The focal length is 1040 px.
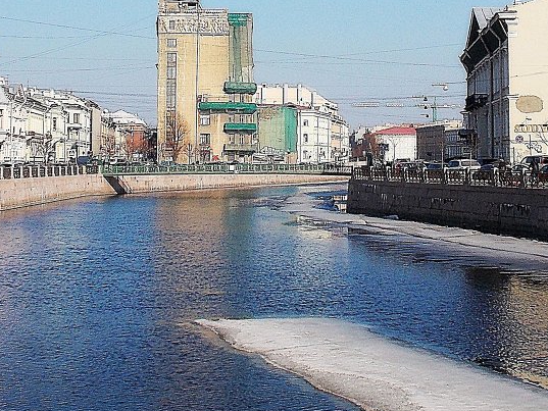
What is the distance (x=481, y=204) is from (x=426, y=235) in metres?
3.83

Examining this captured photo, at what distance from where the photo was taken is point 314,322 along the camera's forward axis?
22358 mm

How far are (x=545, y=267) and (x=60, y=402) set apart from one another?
21.5 meters

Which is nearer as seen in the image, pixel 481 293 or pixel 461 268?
pixel 481 293

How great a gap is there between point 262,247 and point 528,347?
23.4 m

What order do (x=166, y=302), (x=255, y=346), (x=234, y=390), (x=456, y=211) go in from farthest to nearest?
(x=456, y=211) > (x=166, y=302) > (x=255, y=346) > (x=234, y=390)

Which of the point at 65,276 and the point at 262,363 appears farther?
the point at 65,276

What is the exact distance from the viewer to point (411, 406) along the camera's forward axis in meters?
14.7

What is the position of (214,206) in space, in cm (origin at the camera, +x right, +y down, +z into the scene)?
(-448, 6, 7887)

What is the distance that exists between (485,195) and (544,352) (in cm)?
3049

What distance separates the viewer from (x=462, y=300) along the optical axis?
26.3m

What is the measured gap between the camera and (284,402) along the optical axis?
49.4 ft

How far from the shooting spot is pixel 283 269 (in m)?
33.7

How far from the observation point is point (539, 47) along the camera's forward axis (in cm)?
7304

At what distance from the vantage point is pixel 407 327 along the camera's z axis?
71.8 feet

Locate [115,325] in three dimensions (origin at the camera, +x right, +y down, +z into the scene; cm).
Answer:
(-328, 249, 2177)

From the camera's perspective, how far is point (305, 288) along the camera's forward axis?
2886cm

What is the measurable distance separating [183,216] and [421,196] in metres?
15.8

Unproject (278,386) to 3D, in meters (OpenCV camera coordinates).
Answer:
(0.07, 2.76, 16.09)

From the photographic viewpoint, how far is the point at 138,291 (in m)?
27.7

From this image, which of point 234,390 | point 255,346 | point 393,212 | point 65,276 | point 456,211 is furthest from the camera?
point 393,212

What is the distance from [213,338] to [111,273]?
39.9 ft

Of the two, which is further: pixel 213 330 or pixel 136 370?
pixel 213 330
